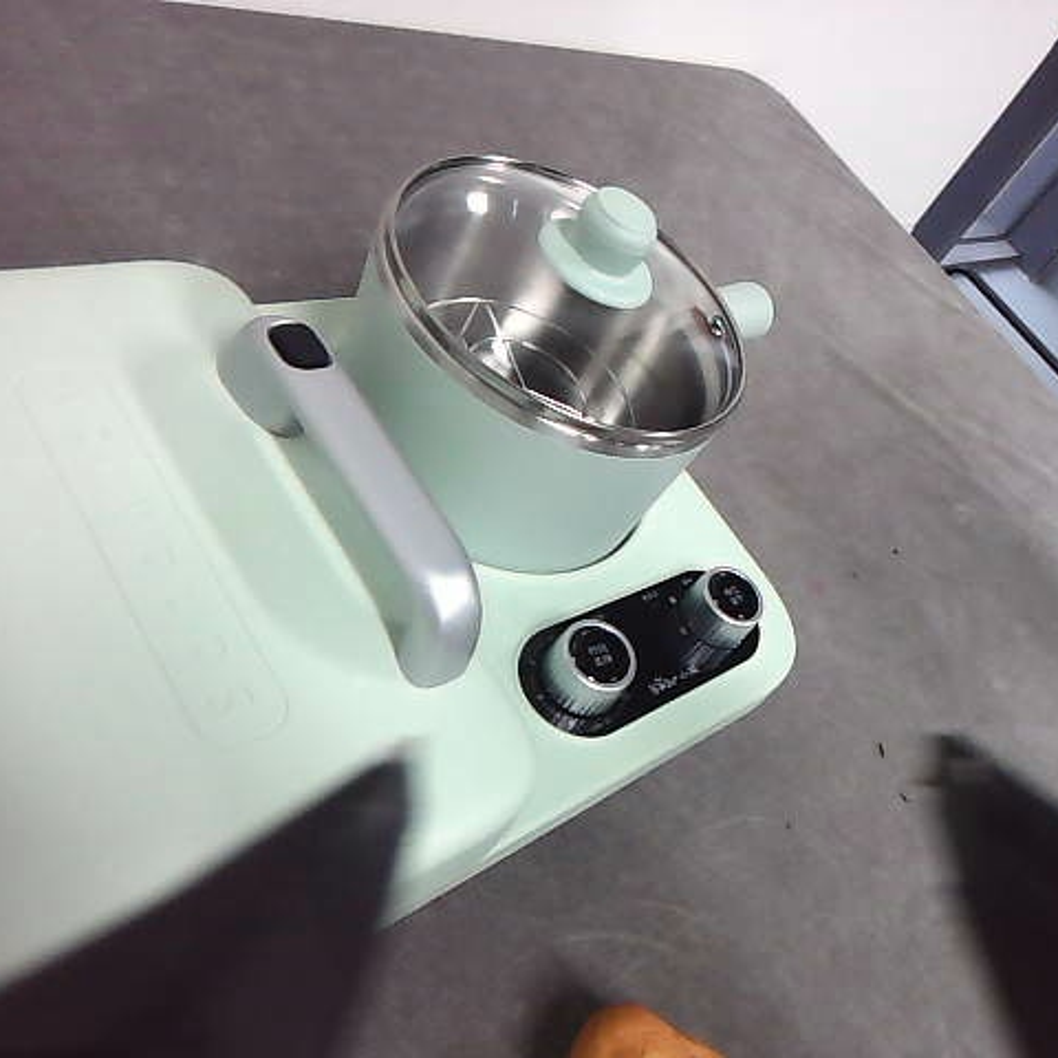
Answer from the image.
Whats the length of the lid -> 15.5 centimeters
